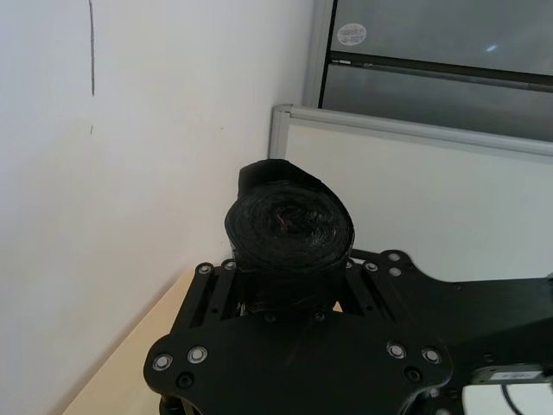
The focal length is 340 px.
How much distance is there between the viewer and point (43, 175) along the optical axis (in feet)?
0.640

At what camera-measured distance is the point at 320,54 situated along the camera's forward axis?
918 mm

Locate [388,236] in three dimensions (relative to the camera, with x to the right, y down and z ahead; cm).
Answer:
(25.2, 7.8, 77.6)

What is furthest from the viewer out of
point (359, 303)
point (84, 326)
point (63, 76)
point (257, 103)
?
point (257, 103)

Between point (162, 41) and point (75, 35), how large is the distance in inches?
3.52

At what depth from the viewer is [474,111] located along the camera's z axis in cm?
101.4

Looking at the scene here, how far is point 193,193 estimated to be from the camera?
0.410m

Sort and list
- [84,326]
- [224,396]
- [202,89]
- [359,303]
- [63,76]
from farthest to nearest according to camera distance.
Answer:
[202,89] > [84,326] > [63,76] > [359,303] > [224,396]

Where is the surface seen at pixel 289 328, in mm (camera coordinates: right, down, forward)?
(4, 45, 122)

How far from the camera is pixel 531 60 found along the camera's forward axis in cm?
94.1

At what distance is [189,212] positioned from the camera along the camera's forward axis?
1.345 feet

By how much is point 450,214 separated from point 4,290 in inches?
29.93

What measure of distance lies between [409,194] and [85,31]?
0.670 metres

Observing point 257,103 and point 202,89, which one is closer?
point 202,89

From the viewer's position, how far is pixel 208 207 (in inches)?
18.53

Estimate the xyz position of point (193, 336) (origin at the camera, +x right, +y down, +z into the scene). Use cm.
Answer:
(-3.0, 4.8, 12.1)

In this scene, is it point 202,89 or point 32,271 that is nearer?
point 32,271

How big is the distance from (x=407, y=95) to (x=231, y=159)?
0.734 metres

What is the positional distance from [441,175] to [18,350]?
0.724m

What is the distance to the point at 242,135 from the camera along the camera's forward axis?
53.0cm

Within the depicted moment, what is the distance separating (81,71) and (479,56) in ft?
3.530

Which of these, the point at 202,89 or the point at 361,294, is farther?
the point at 202,89

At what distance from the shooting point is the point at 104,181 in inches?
9.74
